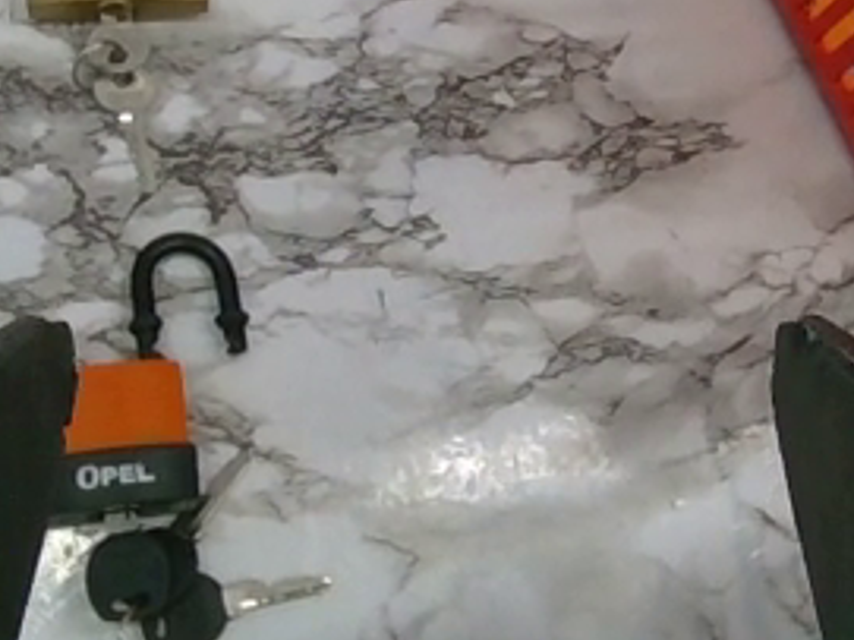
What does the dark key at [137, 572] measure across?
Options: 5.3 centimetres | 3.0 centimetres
3.0 centimetres
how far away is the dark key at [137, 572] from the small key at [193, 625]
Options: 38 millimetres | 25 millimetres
25 millimetres
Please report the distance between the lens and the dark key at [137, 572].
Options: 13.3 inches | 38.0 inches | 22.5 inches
13.3 inches
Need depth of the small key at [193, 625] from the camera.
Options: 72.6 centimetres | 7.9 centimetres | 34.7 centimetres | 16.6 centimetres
34.7 centimetres
